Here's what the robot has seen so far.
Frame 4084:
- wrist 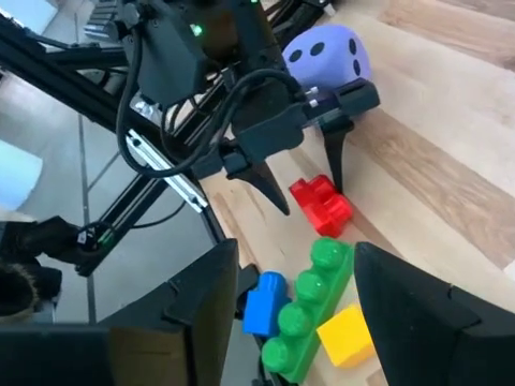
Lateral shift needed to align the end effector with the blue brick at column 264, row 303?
left: 0.010 meters
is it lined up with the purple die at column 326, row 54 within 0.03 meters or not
no
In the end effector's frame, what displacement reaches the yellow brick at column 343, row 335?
right: 0.050 meters / down: 0.138 meters / forward: 0.115 meters
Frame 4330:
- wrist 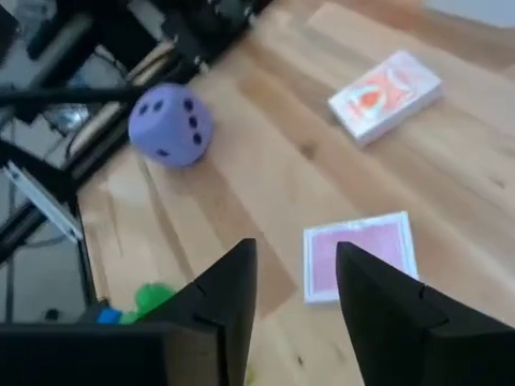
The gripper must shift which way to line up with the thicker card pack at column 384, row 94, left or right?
right
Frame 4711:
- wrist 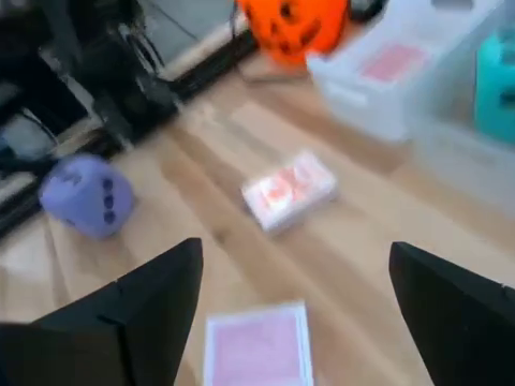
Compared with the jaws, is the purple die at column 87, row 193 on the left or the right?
left
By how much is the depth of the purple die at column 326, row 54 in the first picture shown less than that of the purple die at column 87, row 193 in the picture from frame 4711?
0.094 meters
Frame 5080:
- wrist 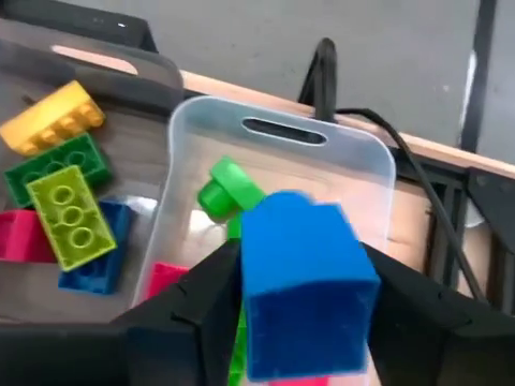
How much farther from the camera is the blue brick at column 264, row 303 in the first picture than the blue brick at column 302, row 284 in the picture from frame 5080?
0.243 meters
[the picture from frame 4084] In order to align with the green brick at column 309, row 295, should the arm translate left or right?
right
